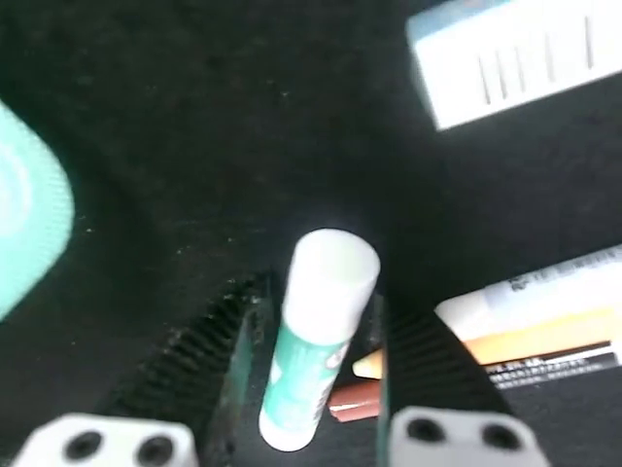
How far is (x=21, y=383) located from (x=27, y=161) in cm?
13.1

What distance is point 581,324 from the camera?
11.2 cm

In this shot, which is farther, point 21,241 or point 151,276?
point 151,276

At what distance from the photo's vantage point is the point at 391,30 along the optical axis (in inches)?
3.19

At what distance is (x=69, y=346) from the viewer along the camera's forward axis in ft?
0.517

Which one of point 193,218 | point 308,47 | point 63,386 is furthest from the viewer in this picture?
point 63,386

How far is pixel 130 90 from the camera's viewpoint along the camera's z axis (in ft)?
0.309

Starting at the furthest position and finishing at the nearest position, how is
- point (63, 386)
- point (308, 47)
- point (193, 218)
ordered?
1. point (63, 386)
2. point (193, 218)
3. point (308, 47)

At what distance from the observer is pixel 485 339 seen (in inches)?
4.68

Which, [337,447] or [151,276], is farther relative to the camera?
[337,447]

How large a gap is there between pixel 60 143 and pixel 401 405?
0.095 metres

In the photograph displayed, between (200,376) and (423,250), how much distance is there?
60 millimetres

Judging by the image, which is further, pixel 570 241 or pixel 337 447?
pixel 337 447

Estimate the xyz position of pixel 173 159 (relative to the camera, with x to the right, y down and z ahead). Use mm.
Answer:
(-31, -16, 103)

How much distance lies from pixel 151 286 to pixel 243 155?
0.185ft

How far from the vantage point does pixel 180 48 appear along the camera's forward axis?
8.7 cm

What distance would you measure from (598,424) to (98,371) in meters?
0.176

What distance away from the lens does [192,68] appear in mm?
90

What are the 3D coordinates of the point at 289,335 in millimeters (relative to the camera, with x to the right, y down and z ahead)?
(-4, 29, 116)

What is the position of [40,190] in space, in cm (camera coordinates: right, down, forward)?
(-5.5, -0.8, 9.2)

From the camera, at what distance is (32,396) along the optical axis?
0.185 metres

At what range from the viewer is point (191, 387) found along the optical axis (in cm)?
8.7

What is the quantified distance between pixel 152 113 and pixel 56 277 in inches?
2.74
